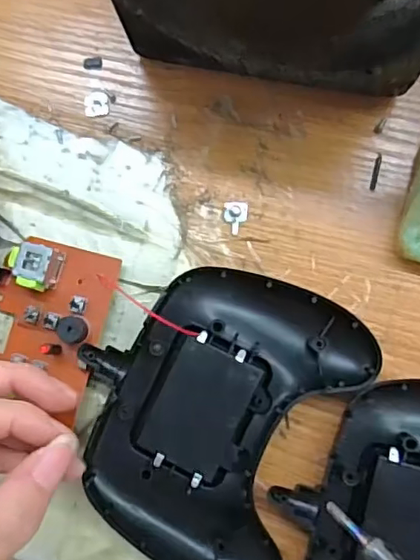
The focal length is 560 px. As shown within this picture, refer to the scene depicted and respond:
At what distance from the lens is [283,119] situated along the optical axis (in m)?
0.26

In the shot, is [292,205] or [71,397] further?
[292,205]

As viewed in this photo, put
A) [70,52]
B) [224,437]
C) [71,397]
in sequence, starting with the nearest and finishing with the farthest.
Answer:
1. [71,397]
2. [224,437]
3. [70,52]

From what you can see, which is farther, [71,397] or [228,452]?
[228,452]

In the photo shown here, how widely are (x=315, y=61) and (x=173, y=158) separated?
0.07 metres

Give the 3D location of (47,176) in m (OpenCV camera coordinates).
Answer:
(-0.077, -0.049, 0.257)

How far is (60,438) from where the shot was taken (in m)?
0.19

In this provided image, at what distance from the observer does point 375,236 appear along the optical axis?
0.25 metres

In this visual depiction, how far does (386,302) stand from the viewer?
25.0 cm

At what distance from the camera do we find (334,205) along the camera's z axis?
25.4 cm

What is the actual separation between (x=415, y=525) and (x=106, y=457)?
4.91 inches

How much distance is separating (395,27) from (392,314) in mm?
115

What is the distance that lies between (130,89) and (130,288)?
0.09m

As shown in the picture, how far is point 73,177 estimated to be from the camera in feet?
0.84

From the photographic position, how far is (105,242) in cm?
25.3

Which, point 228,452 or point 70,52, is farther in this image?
point 70,52

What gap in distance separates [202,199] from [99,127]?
0.06m

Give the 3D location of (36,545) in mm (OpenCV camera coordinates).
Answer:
(-78, 117, 245)

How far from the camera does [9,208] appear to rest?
257mm

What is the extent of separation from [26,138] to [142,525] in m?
0.18

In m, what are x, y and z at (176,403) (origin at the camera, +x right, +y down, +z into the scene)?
(-0.015, 0.051, 0.237)

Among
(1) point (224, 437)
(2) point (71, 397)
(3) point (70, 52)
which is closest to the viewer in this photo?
(2) point (71, 397)

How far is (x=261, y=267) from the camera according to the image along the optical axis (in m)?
0.25
